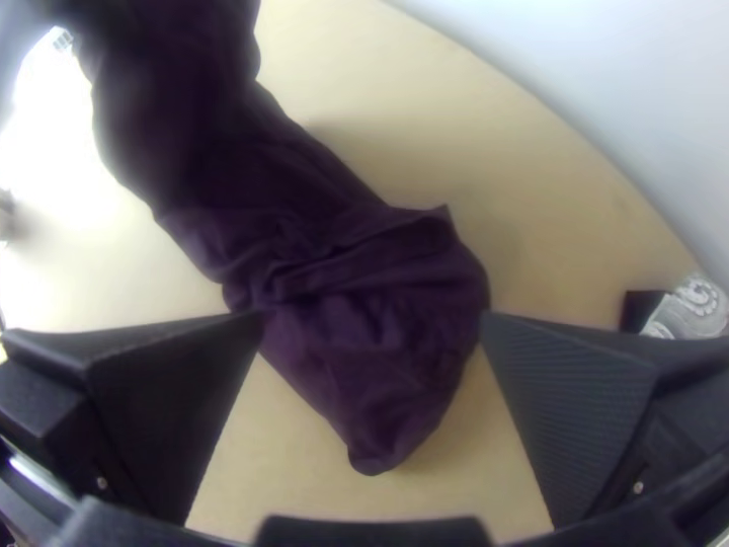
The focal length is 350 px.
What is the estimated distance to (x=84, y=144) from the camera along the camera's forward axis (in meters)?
0.356

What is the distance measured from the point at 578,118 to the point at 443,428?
1.572ft

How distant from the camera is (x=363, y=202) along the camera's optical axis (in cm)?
31.0

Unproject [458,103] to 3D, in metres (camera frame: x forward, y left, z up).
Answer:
(0.353, -0.107, 0.192)

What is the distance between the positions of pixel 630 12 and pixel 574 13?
8.3 cm

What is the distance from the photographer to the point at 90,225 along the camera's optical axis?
327mm

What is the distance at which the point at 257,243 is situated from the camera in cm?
27.3

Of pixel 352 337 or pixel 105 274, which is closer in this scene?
pixel 352 337

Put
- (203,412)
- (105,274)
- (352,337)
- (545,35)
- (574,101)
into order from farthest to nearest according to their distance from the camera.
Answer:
(574,101) > (545,35) > (105,274) > (352,337) > (203,412)

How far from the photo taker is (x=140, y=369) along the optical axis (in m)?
0.052

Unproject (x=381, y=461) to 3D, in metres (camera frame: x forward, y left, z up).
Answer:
(0.251, -0.012, -0.152)

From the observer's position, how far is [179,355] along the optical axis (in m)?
0.064

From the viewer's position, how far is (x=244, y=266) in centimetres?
27.3

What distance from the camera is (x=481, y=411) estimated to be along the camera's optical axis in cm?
28.3

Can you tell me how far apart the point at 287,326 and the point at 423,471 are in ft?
0.578

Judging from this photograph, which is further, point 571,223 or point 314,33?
point 314,33

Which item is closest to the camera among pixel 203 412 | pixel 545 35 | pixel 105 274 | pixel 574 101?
pixel 203 412

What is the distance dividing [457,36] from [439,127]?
285mm

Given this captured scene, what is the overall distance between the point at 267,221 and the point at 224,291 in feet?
0.246

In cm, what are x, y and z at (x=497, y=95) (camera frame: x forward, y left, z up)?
(35.6, -16.1, 21.0)

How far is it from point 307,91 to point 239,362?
1.163ft

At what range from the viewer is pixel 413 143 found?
34.1 centimetres

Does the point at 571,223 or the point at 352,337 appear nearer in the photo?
the point at 352,337
